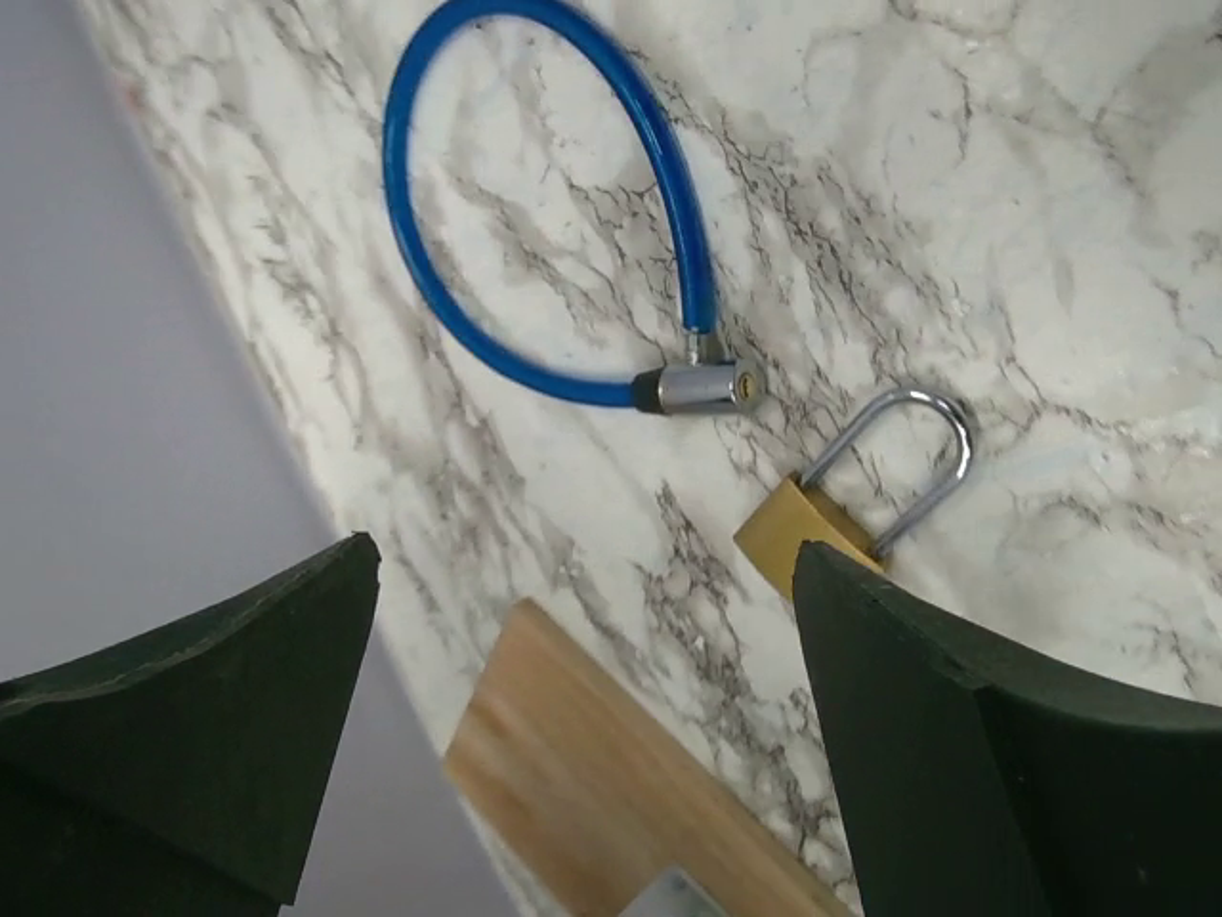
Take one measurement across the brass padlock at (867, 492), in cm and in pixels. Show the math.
Real span: about 11.1 cm
Opposite edges: (770, 580), (961, 409)
Span in the image = sqrt((961 - 770)^2 + (580 - 409)^2) = 256 px
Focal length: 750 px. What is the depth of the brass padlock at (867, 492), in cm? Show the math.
Depth = focal length * real span / span in the image = 750 * 11.1 / 256 = 32.5 cm
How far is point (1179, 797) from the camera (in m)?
0.050
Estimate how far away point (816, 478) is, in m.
0.324
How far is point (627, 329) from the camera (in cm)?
36.3
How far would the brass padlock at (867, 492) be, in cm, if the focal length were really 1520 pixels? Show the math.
Depth = focal length * real span / span in the image = 1520 * 11.1 / 256 = 65.9 cm
